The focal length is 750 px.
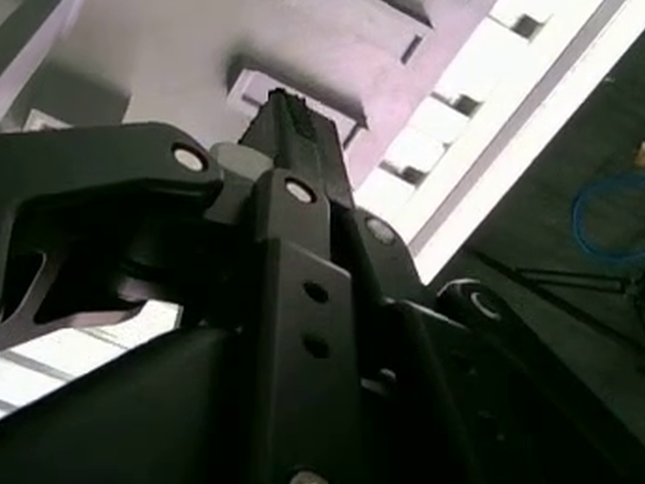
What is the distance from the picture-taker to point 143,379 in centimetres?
7.9

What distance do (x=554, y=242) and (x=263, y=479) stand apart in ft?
4.578

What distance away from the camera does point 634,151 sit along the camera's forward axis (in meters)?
1.294

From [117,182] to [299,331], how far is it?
1.36 inches

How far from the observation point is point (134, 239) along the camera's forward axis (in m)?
0.111

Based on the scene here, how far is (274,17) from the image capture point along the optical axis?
0.285 m

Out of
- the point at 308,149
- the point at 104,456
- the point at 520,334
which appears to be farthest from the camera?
the point at 308,149

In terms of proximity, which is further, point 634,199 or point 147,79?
point 634,199

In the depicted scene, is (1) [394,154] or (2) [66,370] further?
(2) [66,370]

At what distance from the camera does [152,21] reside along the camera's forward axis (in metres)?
0.282

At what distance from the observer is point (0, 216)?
0.084 meters

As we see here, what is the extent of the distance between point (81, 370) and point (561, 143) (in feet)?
3.420

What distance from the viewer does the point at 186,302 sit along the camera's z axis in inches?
4.77

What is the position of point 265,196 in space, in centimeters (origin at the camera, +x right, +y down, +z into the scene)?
(-0.9, -0.7, 11.8)

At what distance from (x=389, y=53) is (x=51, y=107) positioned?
0.131m

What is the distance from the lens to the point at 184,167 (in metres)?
0.115

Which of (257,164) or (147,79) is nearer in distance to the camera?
(257,164)

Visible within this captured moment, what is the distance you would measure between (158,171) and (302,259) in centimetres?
2.6

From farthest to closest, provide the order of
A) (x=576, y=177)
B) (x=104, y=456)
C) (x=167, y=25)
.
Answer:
(x=576, y=177) → (x=167, y=25) → (x=104, y=456)

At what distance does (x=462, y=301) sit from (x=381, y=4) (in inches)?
6.98

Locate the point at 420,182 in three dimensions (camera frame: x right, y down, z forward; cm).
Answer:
(4.4, -2.7, 34.4)

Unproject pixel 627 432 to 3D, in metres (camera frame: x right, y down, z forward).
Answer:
(0.043, 0.027, 0.114)

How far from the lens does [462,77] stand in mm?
312
